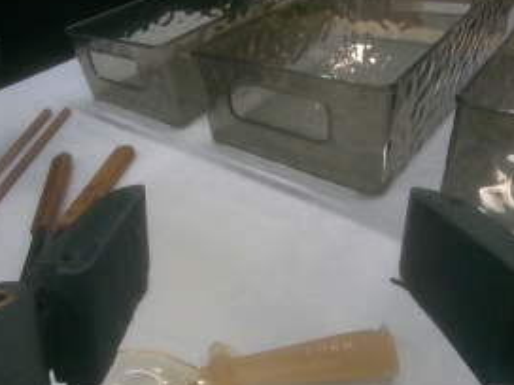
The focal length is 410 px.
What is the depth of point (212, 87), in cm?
30.5
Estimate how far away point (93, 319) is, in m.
0.071
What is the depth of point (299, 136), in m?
0.273
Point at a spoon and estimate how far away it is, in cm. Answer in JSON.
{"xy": [150, 378], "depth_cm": 18.9}
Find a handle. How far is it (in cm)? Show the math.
Position in the image: (348, 357)
Edge pixels: (204, 377), (394, 344)
Size in the image = √((394 - 204)² + (377 - 344)²) = 193 px
True size ≈ 8.1 cm
Depth = focal length × true size / size in the image = 410 × 8.1 / 193 = 17.2 cm
